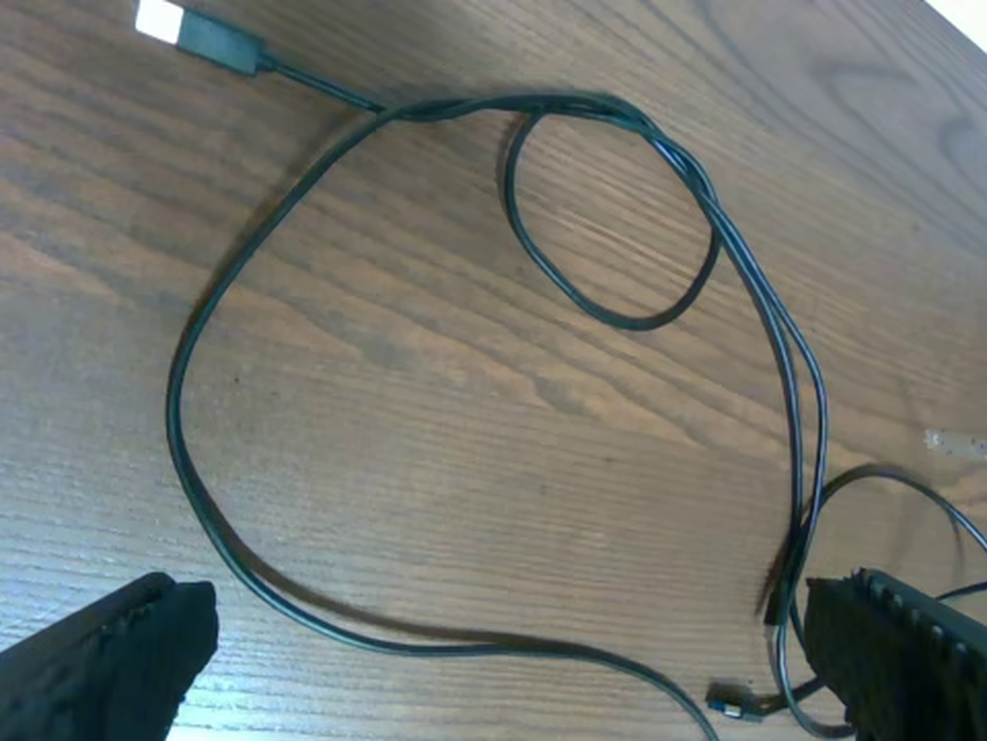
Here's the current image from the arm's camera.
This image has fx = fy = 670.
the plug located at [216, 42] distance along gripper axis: 19.9 centimetres
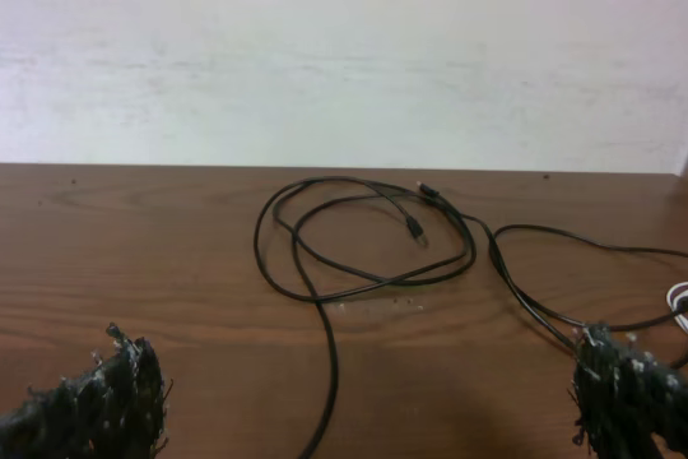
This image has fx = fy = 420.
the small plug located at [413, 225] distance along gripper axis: 36.1 centimetres
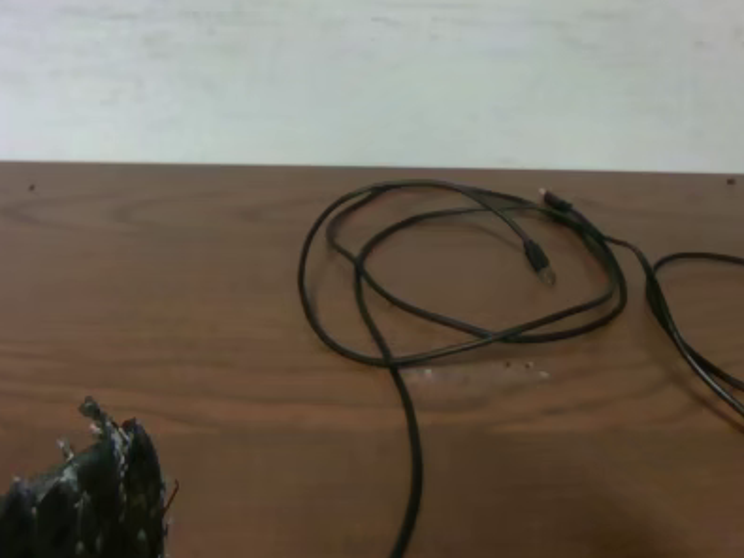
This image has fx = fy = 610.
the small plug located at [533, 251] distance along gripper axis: 36.2 centimetres
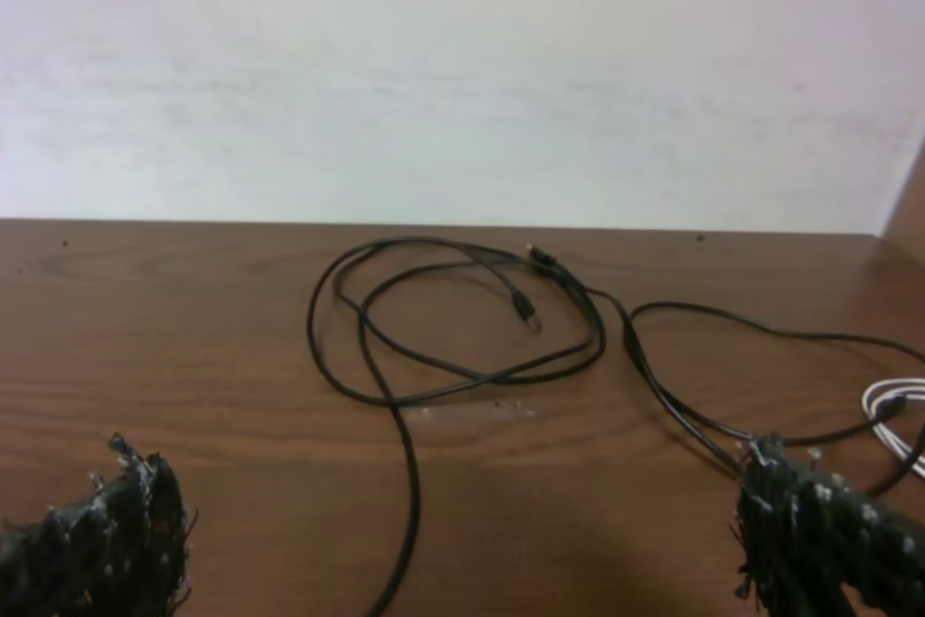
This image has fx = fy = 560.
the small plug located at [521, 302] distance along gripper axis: 36.0 centimetres
